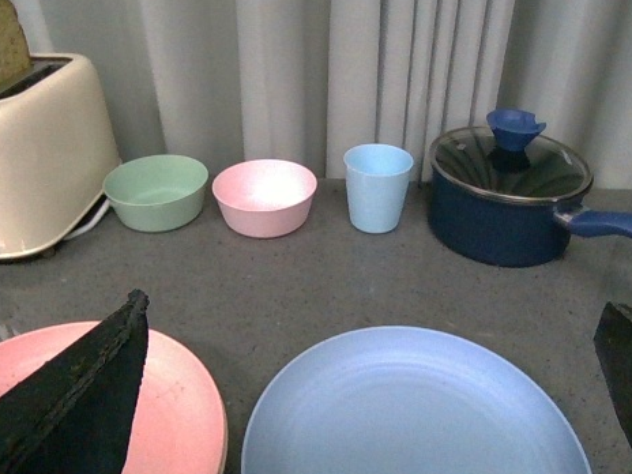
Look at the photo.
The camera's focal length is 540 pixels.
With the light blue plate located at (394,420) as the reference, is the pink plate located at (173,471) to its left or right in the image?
left
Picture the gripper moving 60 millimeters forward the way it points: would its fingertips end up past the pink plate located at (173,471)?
nope
